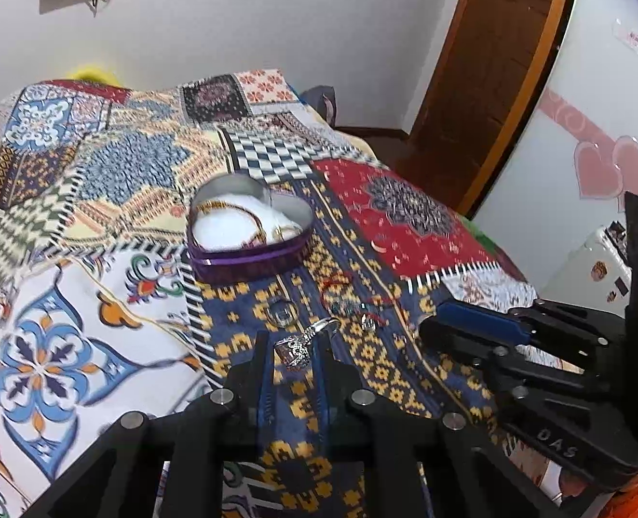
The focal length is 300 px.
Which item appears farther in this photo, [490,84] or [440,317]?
[490,84]

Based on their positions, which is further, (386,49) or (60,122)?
(386,49)

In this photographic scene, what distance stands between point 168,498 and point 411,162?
211.5cm

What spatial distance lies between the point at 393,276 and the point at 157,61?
4.486 ft

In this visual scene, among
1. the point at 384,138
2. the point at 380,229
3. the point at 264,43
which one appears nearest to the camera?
the point at 380,229

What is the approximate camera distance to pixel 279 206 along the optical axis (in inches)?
9.77

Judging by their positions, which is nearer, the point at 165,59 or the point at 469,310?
the point at 469,310

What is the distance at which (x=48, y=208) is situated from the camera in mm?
187

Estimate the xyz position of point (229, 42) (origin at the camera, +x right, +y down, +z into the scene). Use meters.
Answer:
(-0.390, -1.010, 1.059)

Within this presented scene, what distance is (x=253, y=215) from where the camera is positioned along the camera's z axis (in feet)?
0.767

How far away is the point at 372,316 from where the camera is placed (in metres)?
0.203

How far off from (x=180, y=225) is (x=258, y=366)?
18.3 centimetres

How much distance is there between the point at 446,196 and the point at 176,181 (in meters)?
1.818

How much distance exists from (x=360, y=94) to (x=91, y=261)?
74.82 inches

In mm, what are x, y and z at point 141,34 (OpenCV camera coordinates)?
(-718, -964, 807)

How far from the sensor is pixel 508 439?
0.149 m

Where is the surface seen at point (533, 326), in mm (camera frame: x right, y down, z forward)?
(136, 41, 147)

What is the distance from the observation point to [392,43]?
4.791 ft

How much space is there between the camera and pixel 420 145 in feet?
6.554

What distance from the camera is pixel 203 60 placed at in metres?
1.066

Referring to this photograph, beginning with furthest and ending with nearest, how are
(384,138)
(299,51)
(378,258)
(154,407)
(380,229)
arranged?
(384,138)
(299,51)
(380,229)
(378,258)
(154,407)

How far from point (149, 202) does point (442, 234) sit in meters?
0.288

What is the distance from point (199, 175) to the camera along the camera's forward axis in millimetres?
275
